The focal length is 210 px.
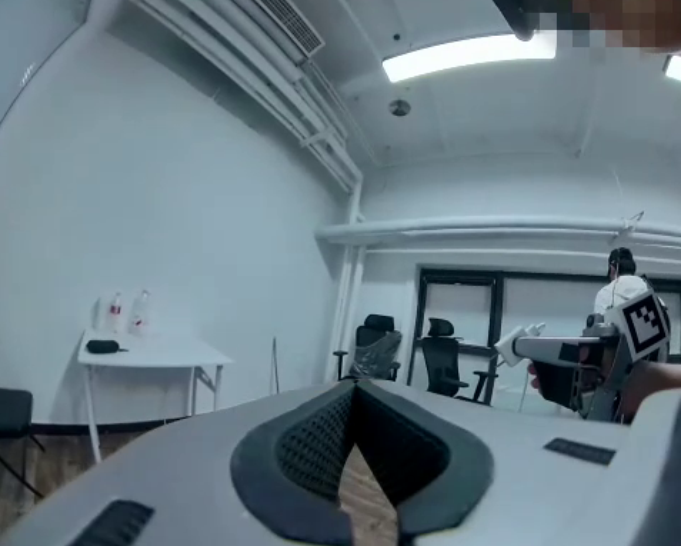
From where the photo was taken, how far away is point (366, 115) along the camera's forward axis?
229.1 centimetres

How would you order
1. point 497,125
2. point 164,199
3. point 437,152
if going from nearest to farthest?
1. point 164,199
2. point 497,125
3. point 437,152

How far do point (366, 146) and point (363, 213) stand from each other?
2.881ft

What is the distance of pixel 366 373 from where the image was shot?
223.9cm

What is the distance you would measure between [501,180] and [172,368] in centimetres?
367.1

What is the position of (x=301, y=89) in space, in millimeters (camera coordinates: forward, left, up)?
(1589, 367, 1646)

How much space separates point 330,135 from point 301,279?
1621mm

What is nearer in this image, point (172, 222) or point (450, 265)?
point (172, 222)

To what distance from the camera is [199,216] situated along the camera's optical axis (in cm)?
152.3

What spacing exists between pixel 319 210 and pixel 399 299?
1.52 m

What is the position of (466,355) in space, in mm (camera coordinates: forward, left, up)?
(2203, -1461, -970)

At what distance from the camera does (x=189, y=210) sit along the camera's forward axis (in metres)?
1.45

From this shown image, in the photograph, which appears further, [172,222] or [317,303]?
[317,303]

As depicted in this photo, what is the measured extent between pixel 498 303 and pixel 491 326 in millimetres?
276

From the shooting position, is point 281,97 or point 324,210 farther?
point 324,210

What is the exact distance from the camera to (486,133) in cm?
204.6

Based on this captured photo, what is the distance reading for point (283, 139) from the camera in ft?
7.12

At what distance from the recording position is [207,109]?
1432 millimetres

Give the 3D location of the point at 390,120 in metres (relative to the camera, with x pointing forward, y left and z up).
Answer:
(2.295, -0.594, 1.882)

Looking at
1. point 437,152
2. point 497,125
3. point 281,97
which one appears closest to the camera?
point 281,97

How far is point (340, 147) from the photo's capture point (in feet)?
7.09

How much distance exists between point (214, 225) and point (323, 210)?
150.6 cm

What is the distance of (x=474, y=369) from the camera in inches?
83.35
